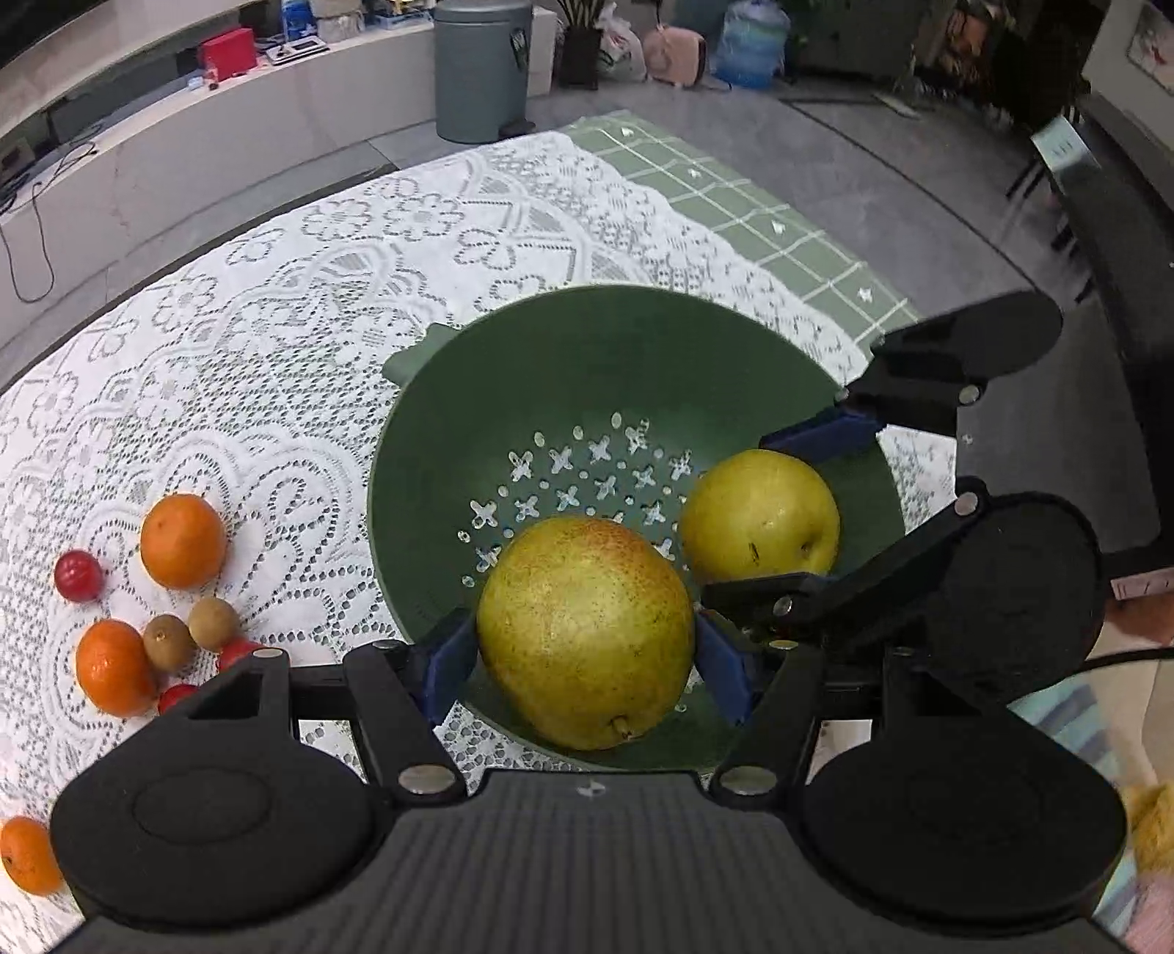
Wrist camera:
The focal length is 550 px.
To drag the round orange near (181,541) away from the fruit near (585,617), should I pull it leftward in the picture? Answer: Yes.
From the camera's view, would pushing the round orange near (181,541) on its right side make it slide toward the fruit near (585,617)? Answer: No.
If a waterline drawn on the image rose steadily from its bottom edge, which of the green colander or the fruit near (585,617) would it reach last? Answer: The green colander.
When painting this scene from back to front, would the fruit near (585,617) be painted before the green colander? Answer: No.
